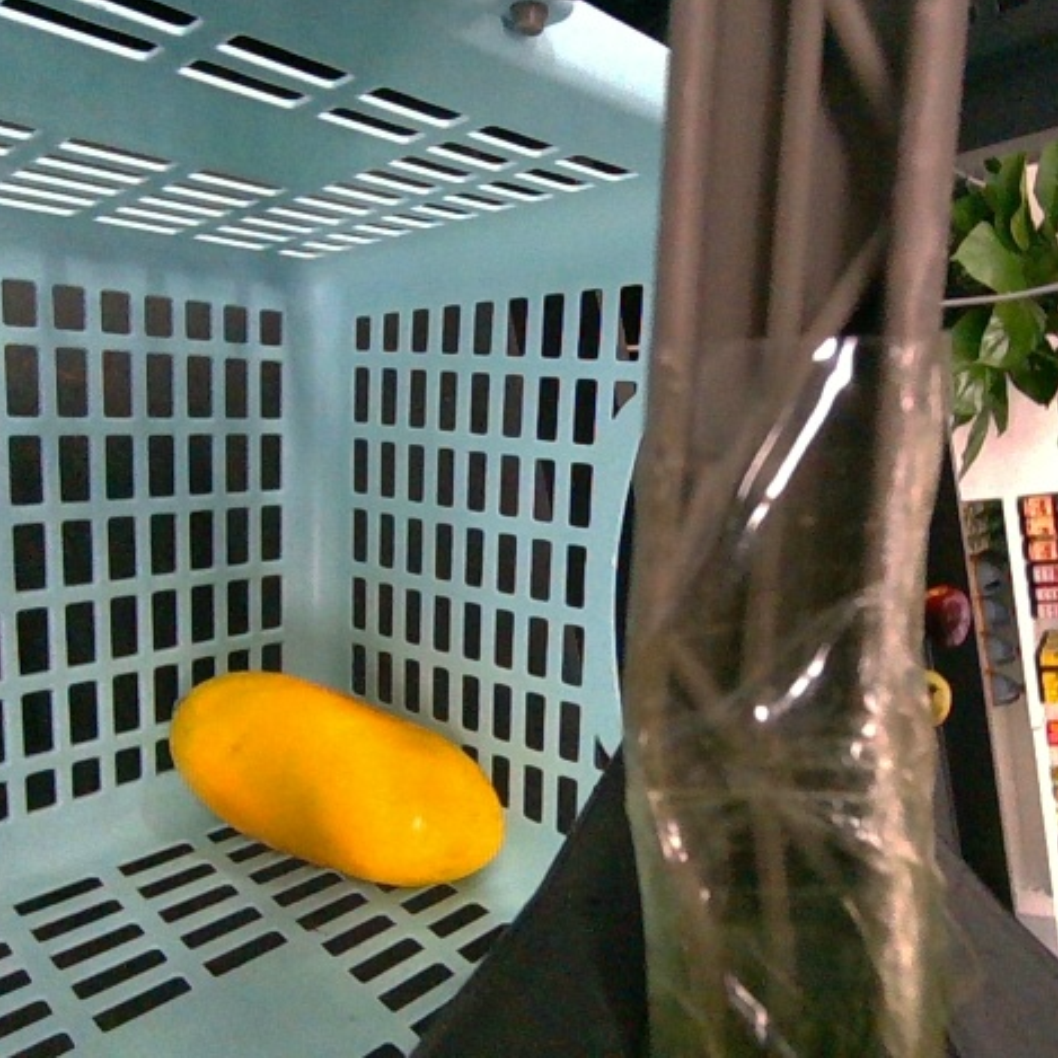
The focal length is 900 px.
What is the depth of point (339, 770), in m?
0.301
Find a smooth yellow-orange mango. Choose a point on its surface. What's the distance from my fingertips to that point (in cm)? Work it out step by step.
Where the fingertips would meet: at (733, 691), depth ≈ 10.2 cm
Smooth yellow-orange mango: at (332, 774), depth ≈ 30.0 cm
Ahead = object depth − fingertip depth = 30.0 − 10.2 = 19.8 cm
Right of the fingertips ≈ -11.4 cm
Down from the fingertips ≈ 6.4 cm
Total distance = √(ahead² + right² + down²) = √(19.8² + (-11.4)² + 6.4²) = 23.7 cm
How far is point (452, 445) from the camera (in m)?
0.325
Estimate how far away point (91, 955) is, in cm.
27.0
